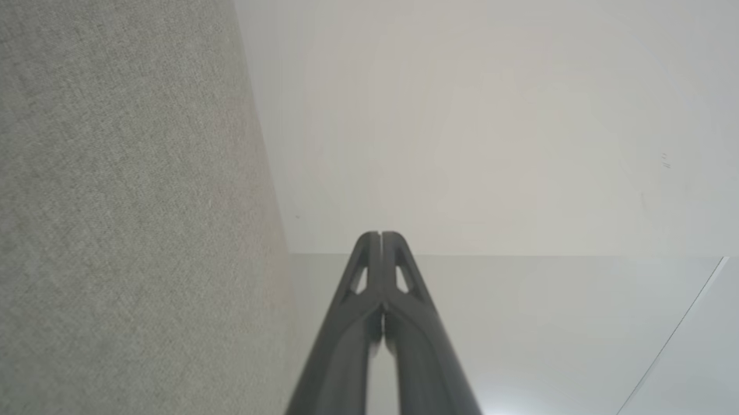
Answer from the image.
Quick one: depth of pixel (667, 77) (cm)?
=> roughly 45.3 cm
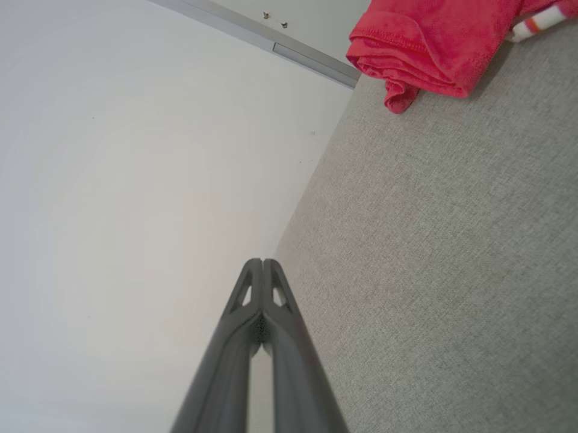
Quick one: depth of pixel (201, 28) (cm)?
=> roughly 45.2 cm
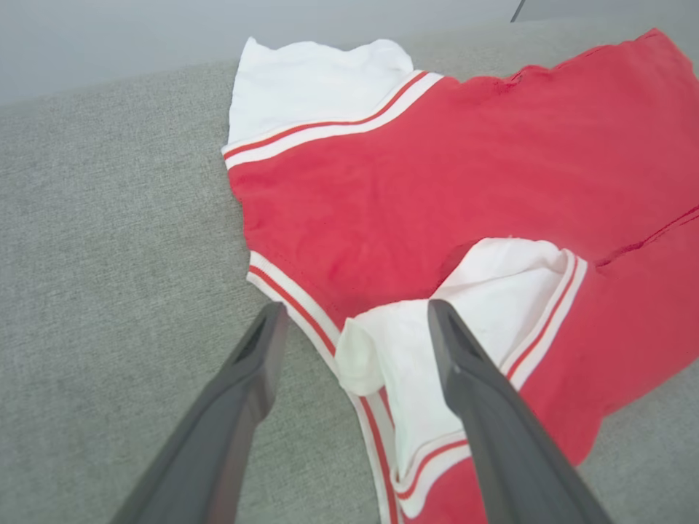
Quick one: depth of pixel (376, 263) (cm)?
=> roughly 19.8 cm
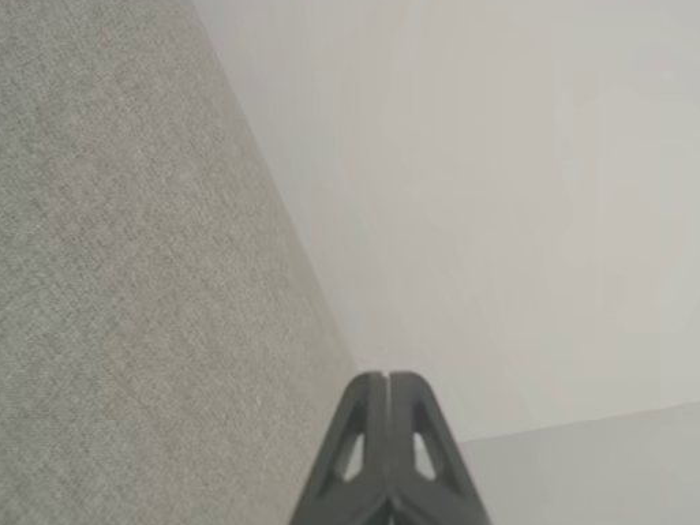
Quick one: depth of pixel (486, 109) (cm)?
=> roughly 53.2 cm
